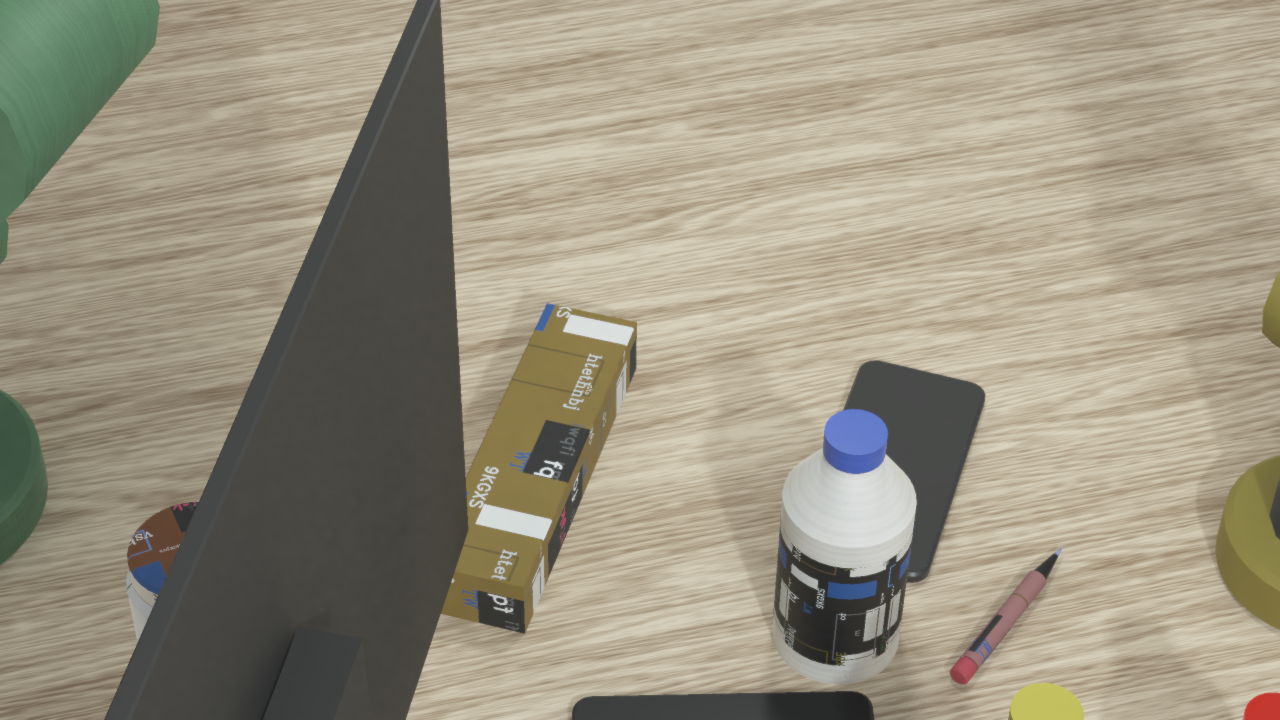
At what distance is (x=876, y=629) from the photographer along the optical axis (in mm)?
1277

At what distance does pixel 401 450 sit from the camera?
3.609 ft

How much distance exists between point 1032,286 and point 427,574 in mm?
480

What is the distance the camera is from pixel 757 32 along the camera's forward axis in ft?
5.52

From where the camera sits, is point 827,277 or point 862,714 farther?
point 827,277

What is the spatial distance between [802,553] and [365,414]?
297 mm

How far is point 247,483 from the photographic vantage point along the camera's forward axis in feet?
2.86

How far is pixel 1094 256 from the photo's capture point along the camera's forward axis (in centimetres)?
153.1

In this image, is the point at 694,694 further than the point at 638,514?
No

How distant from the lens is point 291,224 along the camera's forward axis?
1543 millimetres

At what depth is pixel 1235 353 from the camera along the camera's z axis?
1474 millimetres

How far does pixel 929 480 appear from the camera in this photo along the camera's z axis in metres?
1.39

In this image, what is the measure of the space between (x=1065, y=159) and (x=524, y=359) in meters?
0.40

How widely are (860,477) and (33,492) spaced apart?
17.43 inches

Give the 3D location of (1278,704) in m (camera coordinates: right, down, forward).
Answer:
(0.280, 0.151, 1.130)

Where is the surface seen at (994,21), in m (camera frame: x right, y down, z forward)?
(0.233, -0.222, 1.694)

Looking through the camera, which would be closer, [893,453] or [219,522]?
[219,522]

